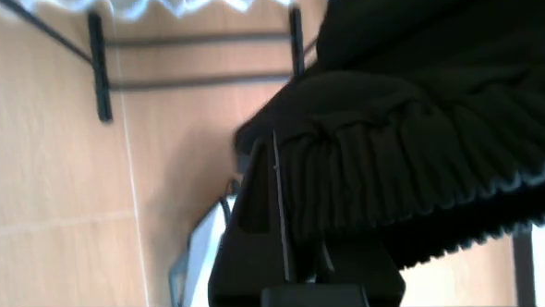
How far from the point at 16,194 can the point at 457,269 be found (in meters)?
1.806

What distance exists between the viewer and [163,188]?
114.5 centimetres

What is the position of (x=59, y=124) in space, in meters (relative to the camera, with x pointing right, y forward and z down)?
(-0.775, 1.075, -0.106)

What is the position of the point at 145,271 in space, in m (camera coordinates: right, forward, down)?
(-0.480, 1.126, 0.444)

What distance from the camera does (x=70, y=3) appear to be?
1.062m

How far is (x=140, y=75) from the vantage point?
112.9 cm

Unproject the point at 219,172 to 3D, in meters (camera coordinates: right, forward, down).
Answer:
(-0.210, 1.185, 0.073)

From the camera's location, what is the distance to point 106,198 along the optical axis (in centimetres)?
110.5

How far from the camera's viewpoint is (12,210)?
40.98 inches

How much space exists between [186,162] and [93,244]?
0.449 metres

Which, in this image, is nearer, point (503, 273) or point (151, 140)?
point (151, 140)

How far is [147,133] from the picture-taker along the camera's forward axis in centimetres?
113.4

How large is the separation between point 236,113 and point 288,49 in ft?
1.112

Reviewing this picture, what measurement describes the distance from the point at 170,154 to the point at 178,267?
43.4cm

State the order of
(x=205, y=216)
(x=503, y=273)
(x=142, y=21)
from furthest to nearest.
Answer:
(x=503, y=273)
(x=142, y=21)
(x=205, y=216)

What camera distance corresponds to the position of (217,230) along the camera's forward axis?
92.0 centimetres

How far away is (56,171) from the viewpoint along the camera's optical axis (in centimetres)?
107.2

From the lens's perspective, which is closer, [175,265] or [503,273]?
[175,265]

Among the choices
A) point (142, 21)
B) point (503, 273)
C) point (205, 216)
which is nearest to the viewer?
point (205, 216)

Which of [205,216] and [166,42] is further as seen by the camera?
[166,42]

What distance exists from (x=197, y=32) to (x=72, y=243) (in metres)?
0.914

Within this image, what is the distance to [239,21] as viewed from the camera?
3.930ft

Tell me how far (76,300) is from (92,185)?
423 mm
